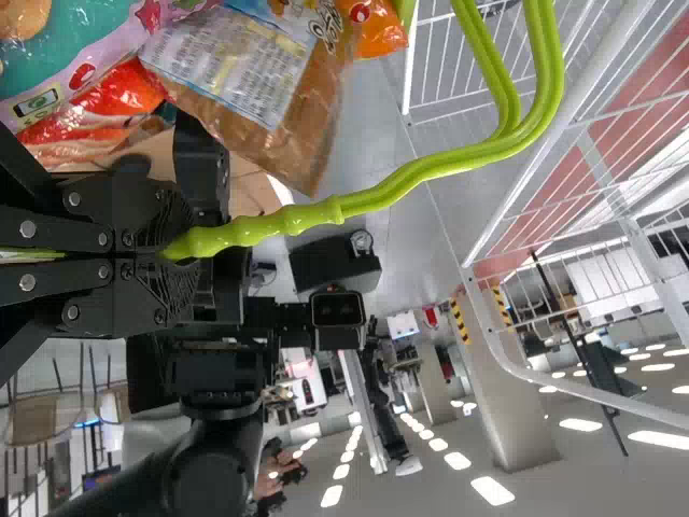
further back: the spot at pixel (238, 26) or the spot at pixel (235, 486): The spot at pixel (235, 486).
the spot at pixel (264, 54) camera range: 21.3 cm.
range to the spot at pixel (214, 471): 33.9 cm.
